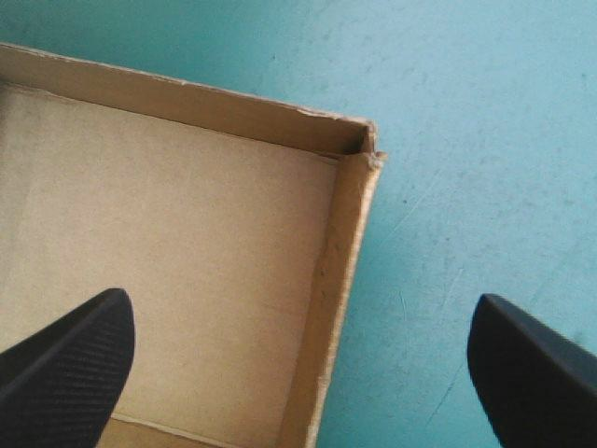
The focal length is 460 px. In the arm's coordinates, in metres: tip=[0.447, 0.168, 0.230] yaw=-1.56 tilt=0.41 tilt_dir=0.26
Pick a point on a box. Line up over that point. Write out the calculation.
Box: at (216, 203)
Going straight down, the gripper lands at: (321, 273)
Offset right in the picture ≈ -0.063 m
Offset up in the picture ≈ 0.036 m
Picture right, in the arm's axes = (cos(yaw), sin(yaw)) = (cos(-1.56), sin(-1.56)) = (0.011, -1.000)
Picture up, in the arm's axes = (-sin(yaw), cos(yaw)) = (1.000, 0.011)
Move = offset right * picture right + offset up * picture up = -0.063 * (0.011, -1.000) + 0.036 * (1.000, 0.011) = (0.035, 0.063) m
Goal = tip + move = (0.447, 0.168) + (0.035, 0.063) = (0.482, 0.231) m
Length of the move = sqrt(0.035^2 + 0.063^2) = 0.072 m
Lined up to begin with (within 0.02 m)? 0.072 >= 0.02, so no
